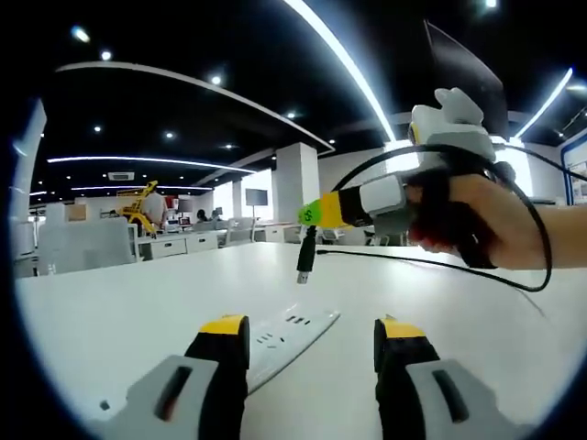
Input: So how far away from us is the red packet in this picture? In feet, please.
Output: I can't spot any red packet.
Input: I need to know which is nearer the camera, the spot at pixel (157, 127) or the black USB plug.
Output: Looking at the spot at pixel (157, 127) and the black USB plug, the camera sits closer to the black USB plug.
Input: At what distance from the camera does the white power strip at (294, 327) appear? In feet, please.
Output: Along the camera's viewing axis, the white power strip at (294, 327) is 0.6ft out.
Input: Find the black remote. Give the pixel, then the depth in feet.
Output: This photo doesn't show any black remote.
